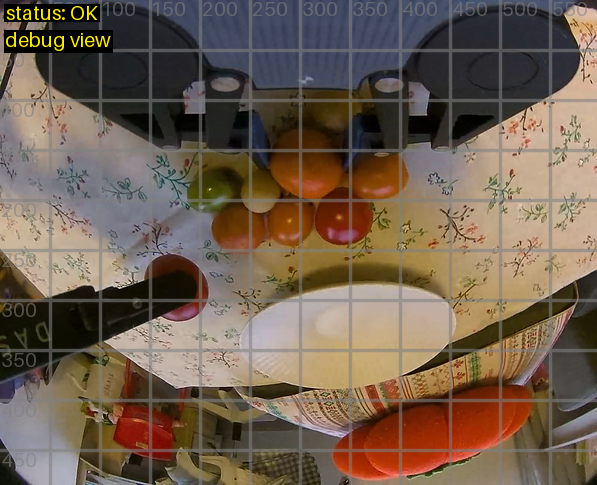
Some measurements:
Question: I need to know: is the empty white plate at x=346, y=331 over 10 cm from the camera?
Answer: yes

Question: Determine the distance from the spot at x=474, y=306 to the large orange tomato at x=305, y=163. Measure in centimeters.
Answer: 26.3 cm

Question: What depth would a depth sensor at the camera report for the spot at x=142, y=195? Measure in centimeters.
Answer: 18.6 cm

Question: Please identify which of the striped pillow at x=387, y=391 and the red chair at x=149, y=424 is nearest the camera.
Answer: the striped pillow

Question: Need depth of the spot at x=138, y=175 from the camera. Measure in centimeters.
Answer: 17.5 cm

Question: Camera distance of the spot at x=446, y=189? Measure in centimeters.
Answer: 18.3 cm

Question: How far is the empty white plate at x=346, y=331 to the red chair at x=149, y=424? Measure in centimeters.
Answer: 125.3 cm

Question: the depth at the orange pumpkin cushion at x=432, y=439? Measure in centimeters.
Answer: 26.1 cm

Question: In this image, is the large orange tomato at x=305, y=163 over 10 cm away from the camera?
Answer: yes

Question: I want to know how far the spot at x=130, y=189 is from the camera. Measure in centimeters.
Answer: 18.2 cm

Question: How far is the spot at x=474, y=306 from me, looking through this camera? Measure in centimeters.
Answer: 26.8 cm

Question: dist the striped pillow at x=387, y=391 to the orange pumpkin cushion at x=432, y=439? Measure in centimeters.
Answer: 10.1 cm

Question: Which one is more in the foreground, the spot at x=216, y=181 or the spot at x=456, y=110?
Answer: the spot at x=456, y=110

